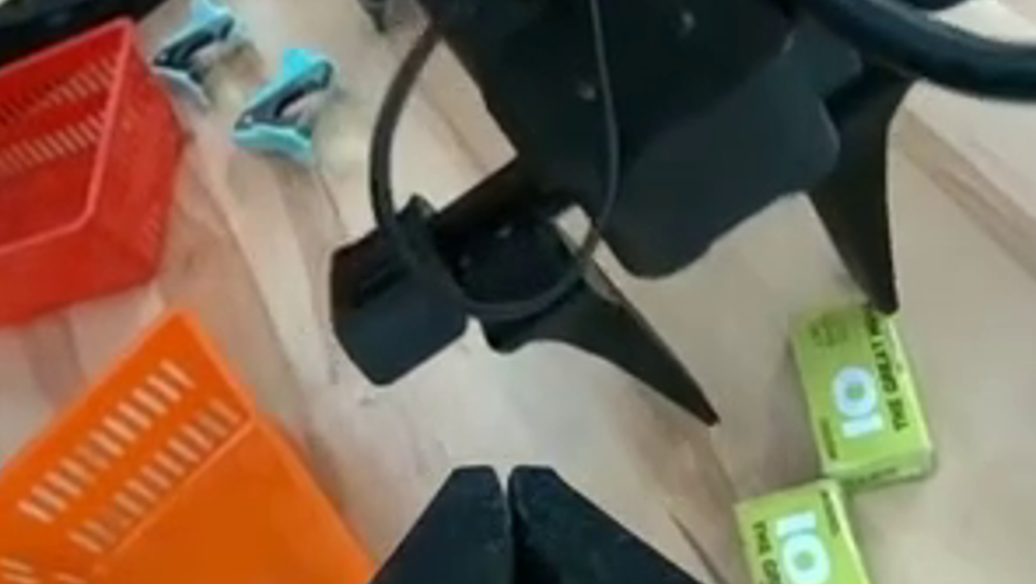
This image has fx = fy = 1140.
Width across the yellow-green box @ x=862, y=400, please. (in mm) Roughly is fine. about 28mm
How long does the yellow-green box @ x=862, y=400 measure from end to end, in mm? Roughly is fine. about 51mm
Report the depth value at the yellow-green box @ x=862, y=400. (in mm) Roughly is fine. about 307mm
